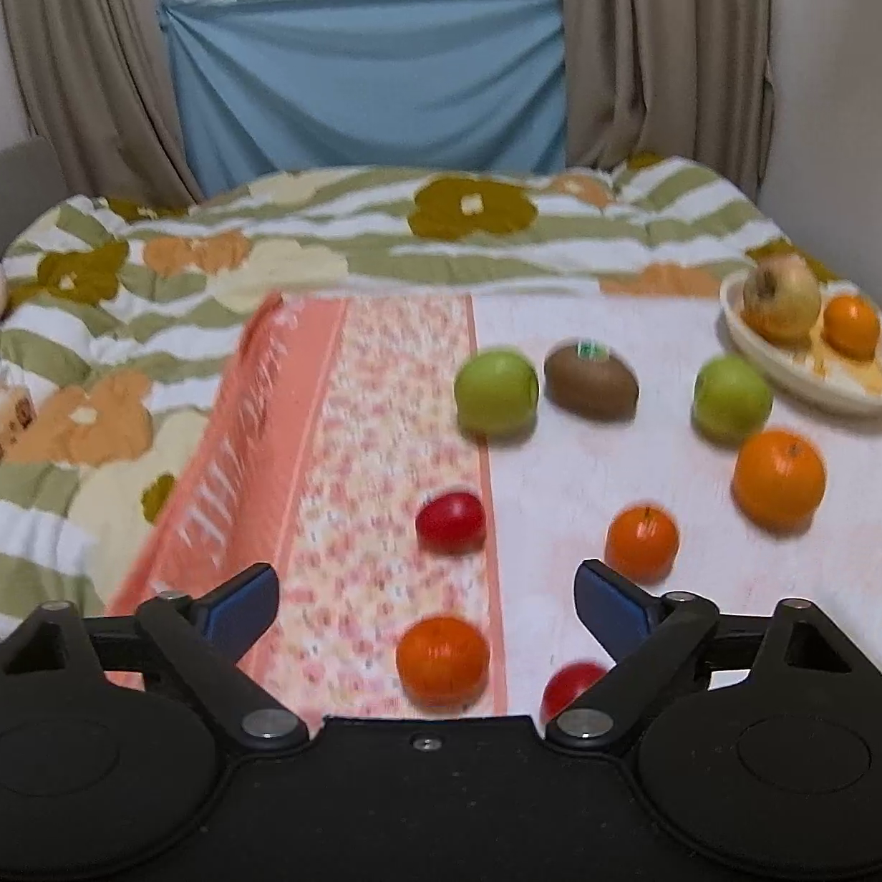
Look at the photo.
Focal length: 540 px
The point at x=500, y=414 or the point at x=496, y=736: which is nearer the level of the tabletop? The point at x=500, y=414.
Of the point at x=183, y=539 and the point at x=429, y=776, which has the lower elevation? The point at x=183, y=539.
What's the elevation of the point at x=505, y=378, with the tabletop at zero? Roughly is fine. 4 cm.
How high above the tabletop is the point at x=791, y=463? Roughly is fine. 4 cm.
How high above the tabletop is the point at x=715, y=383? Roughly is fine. 4 cm.
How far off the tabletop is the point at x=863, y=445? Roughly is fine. 0 cm.
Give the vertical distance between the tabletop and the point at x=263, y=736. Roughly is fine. 16 cm.
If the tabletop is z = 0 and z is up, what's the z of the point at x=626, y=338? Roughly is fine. 0 cm.
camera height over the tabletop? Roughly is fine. 23 cm.
